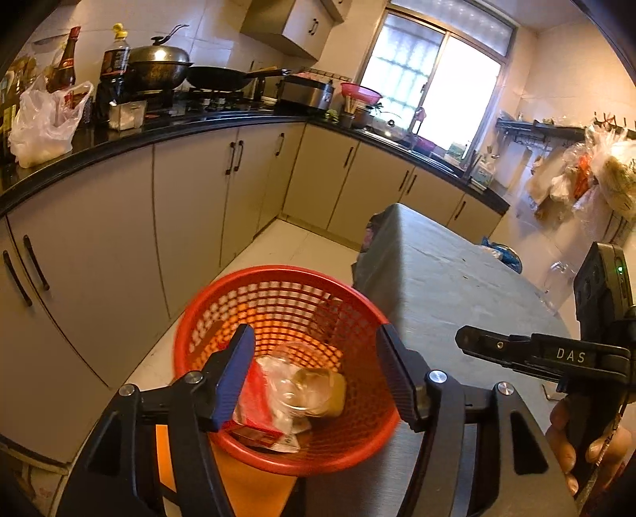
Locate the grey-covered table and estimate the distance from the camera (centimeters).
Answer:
[445, 286], 35.6 centimeters

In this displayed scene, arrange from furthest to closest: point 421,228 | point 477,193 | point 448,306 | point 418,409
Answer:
1. point 477,193
2. point 421,228
3. point 448,306
4. point 418,409

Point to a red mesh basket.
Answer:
(278, 302)

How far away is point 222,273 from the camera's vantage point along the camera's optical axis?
118.7 centimetres

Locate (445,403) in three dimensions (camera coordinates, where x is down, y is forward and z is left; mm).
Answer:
(43, 59, -40)

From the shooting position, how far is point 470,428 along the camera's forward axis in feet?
0.55

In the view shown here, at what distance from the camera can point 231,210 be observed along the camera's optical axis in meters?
1.01

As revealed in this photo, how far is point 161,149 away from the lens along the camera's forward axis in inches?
18.21

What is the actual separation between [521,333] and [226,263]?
123.9 cm

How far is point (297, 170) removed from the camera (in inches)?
60.28

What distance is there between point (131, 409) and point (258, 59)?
1.94 m

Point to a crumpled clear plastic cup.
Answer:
(301, 385)

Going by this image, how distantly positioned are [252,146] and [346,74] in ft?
4.25

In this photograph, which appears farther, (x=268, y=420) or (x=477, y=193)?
(x=477, y=193)

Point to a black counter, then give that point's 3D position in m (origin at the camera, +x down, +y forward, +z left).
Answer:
[179,127], at (-0.344, 0.470, 0.344)

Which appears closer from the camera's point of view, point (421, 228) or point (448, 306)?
point (448, 306)

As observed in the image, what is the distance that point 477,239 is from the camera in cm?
139.5

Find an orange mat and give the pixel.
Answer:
[254, 485]

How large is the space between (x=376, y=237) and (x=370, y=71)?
1789 mm

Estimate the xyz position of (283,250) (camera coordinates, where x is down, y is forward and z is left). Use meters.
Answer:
(-0.088, 1.511, 0.203)

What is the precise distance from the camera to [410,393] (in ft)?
0.23

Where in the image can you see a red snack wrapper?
(254, 402)

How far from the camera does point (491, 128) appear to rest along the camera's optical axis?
1.36 meters
